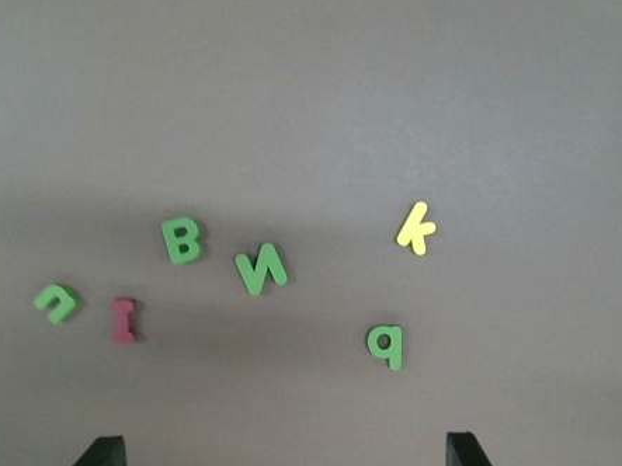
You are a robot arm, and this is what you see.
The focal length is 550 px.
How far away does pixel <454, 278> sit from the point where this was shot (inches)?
15.3 inches

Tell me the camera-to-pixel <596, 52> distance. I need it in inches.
14.7 inches

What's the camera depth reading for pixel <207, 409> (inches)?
15.9 inches

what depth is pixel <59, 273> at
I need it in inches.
15.8 inches

